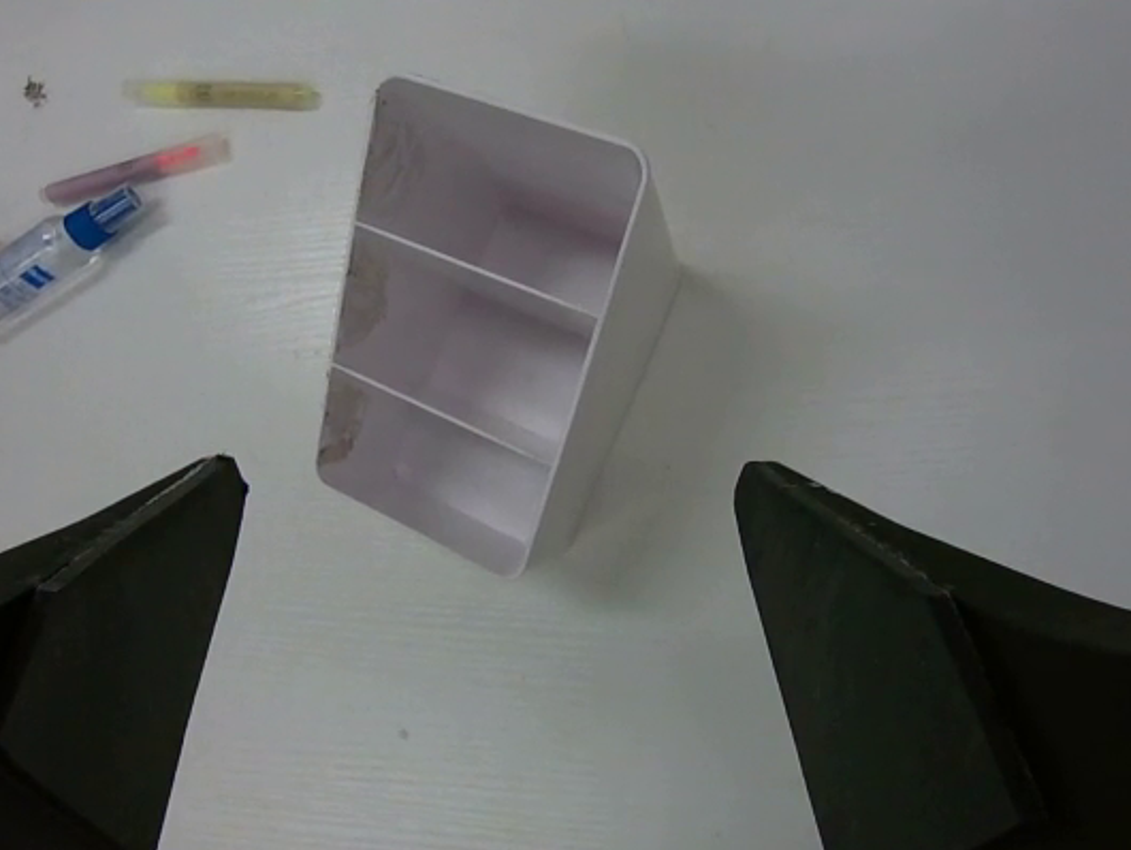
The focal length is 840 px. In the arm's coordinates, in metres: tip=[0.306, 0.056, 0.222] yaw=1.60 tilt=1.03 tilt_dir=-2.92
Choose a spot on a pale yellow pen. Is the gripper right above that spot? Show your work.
Pale yellow pen: at (146, 92)
Where the gripper would land: (649, 479)
Offset right in the picture ≈ -0.271 m
Offset up in the picture ≈ 0.215 m
Picture right, in the arm's axes = (cos(yaw), sin(yaw)) = (cos(1.60), sin(1.60)) = (-0.029, 1.000)
Picture up, in the arm's axes = (-sin(yaw), cos(yaw)) = (-1.000, -0.029)
Move = offset right × picture right + offset up × picture up = -0.271 × (-0.029, 1.000) + 0.215 × (-1.000, -0.029) = (-0.207, -0.277) m
Target = tip + move = (0.306, 0.056) + (-0.207, -0.277) = (0.099, -0.221) m
Distance to move = √((-0.207)² + (-0.277)²) = 0.346 m
Lined up (within 0.02 m)? 0.346 ≥ 0.02, so no
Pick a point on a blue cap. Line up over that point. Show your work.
Blue cap: at (99, 221)
Where the gripper would land: (649, 479)
Offset right in the picture ≈ -0.280 m
Offset up in the picture ≈ 0.135 m
Picture right, in the arm's axes = (cos(yaw), sin(yaw)) = (cos(1.60), sin(1.60)) = (-0.029, 1.000)
Picture up, in the arm's axes = (-sin(yaw), cos(yaw)) = (-1.000, -0.029)
Move = offset right × picture right + offset up × picture up = -0.280 × (-0.029, 1.000) + 0.135 × (-1.000, -0.029) = (-0.127, -0.284) m
Target = tip + move = (0.306, 0.056) + (-0.127, -0.284) = (0.179, -0.228) m
Distance to move = √((-0.127)² + (-0.284)²) = 0.311 m
Lined up already (within 0.02 m)? 0.311 ≥ 0.02, so no
